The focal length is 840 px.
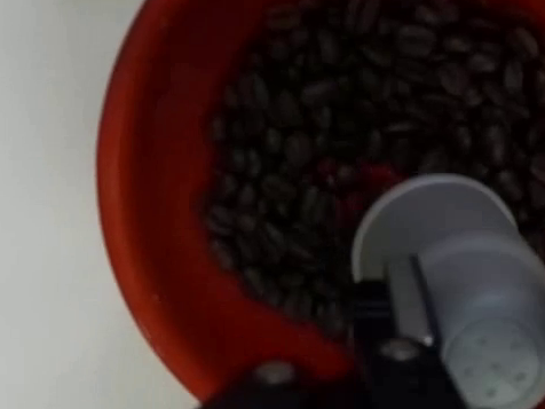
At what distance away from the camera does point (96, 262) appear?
0.273 metres

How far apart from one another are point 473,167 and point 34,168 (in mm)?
133

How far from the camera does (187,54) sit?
0.714 ft

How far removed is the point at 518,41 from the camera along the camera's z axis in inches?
9.26

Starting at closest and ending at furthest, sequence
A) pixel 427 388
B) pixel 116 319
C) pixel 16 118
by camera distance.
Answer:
pixel 427 388, pixel 16 118, pixel 116 319

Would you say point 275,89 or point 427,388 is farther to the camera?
point 275,89

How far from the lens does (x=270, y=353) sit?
243 mm

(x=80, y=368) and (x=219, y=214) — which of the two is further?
(x=80, y=368)

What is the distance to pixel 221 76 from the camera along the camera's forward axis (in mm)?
235

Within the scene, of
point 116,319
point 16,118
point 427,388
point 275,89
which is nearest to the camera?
point 427,388

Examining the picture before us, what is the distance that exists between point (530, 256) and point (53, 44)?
0.152 meters

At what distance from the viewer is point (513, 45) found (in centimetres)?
23.7

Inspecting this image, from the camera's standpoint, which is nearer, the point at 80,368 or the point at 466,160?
the point at 466,160

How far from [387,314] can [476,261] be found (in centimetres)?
3.1

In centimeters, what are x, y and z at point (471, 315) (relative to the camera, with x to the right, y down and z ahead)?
(3.9, 2.2, 16.4)

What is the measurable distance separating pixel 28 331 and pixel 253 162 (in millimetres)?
100

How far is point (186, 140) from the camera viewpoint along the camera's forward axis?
0.233 meters

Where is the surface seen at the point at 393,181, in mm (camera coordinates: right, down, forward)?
(36, -7, 248)

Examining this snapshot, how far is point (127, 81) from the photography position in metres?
0.196

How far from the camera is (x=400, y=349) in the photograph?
127 millimetres

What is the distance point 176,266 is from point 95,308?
0.062 meters

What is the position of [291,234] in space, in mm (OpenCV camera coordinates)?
(6, 9, 249)

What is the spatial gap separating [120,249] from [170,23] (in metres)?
0.056
